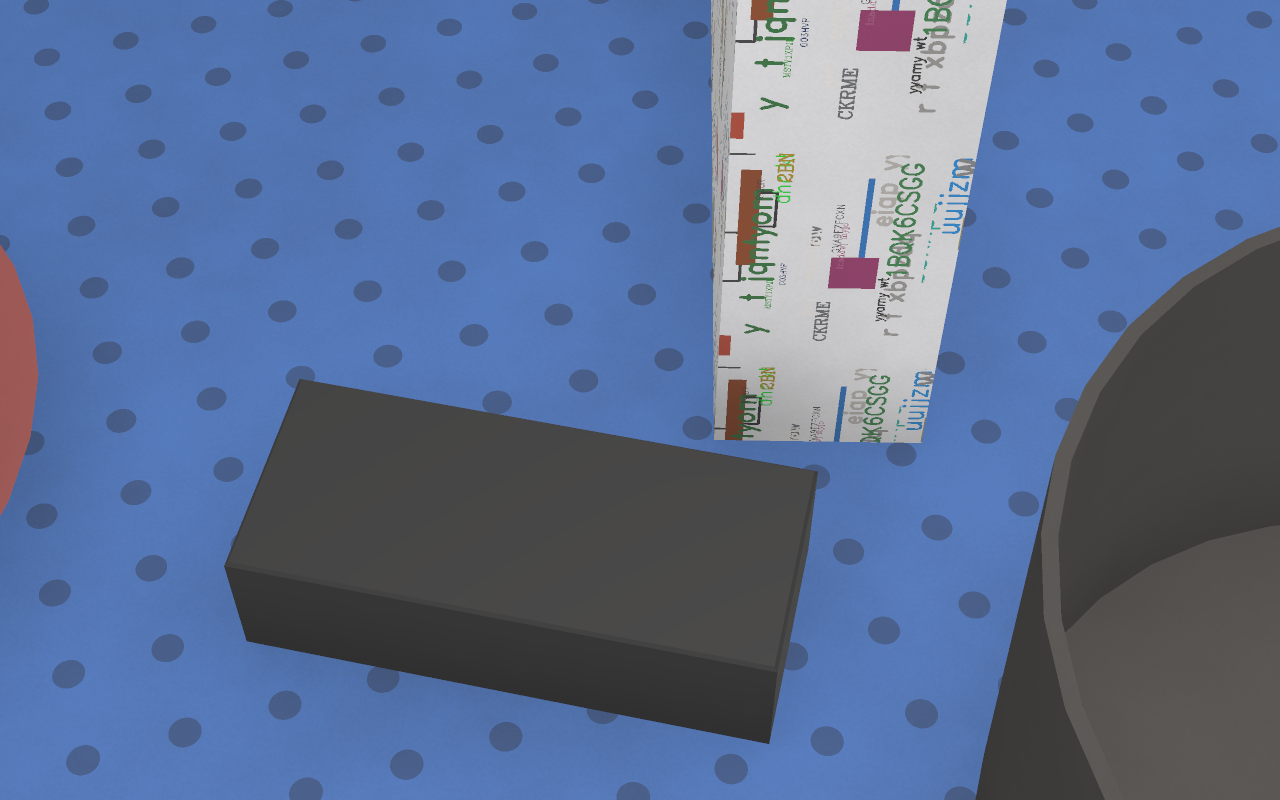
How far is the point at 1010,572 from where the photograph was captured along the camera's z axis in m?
0.488

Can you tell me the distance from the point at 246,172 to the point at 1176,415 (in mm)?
270

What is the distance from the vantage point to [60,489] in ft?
1.648

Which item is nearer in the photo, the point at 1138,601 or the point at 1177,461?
the point at 1177,461

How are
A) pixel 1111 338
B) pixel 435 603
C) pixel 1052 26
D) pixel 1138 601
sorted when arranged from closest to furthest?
pixel 435 603 < pixel 1138 601 < pixel 1111 338 < pixel 1052 26

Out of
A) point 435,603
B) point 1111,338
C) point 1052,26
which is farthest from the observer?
point 1052,26

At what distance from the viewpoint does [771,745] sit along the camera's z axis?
1.511 ft

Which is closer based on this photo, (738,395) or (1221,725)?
(1221,725)

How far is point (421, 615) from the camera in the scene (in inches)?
17.62

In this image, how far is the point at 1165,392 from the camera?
0.419 meters

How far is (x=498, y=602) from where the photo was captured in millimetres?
443

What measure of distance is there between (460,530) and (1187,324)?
0.163 m

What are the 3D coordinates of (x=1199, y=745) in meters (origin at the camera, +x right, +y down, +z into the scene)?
(0.126, 0.078, 0.456)

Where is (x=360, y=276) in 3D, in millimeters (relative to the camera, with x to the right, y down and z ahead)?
(-75, -33, 544)

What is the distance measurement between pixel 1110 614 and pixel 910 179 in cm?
11.9

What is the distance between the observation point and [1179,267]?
0.547m

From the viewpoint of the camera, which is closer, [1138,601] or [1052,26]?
[1138,601]

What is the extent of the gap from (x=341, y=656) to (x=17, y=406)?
10.3 cm

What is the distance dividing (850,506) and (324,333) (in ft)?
0.475

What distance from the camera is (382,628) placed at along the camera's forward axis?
0.456m

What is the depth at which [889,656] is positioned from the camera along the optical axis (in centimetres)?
47.4

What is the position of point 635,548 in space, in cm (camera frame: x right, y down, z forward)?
(-0.1, 3.3, 45.1)

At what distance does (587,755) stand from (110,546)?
12.9 cm
